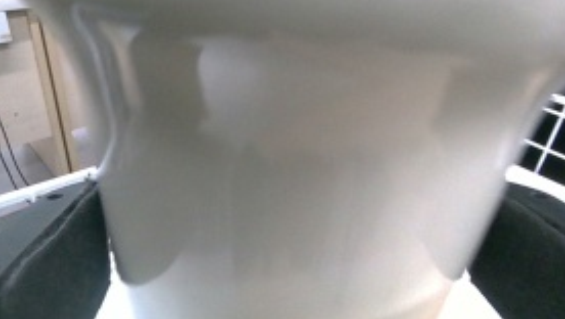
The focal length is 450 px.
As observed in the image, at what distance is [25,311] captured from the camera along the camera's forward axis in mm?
65

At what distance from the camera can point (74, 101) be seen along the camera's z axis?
1441 millimetres

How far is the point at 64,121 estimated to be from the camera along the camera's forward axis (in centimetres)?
144.2

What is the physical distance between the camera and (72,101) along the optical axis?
4.713 ft

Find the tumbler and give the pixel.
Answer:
[293, 183]

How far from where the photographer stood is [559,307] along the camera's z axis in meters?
0.078

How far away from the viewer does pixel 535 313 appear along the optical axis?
0.082m
